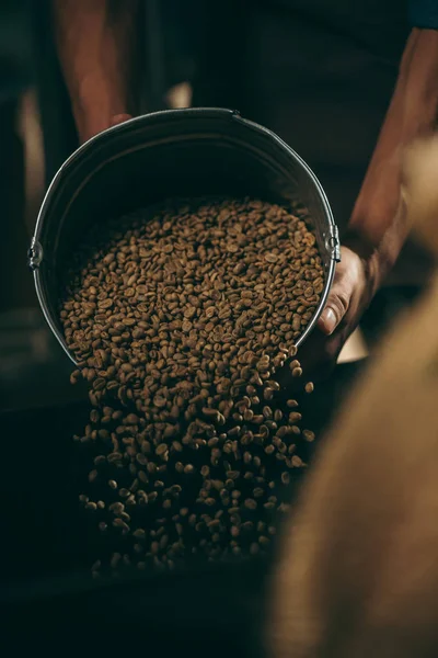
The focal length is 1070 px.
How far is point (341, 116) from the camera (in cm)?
122.4
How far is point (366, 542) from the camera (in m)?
0.942
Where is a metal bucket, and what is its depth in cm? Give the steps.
Location: (169, 173)
Edges: (39, 211), (302, 160)
Span in the image = sqrt((302 - 39)**2 + (211 - 160)**2) = 268 px
Physical span ~ 25.0 cm
Distance from the camera = focal length * physical span / span in the image = 1070 * 25.0 / 268 = 99.8 cm
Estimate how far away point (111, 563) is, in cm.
99.8
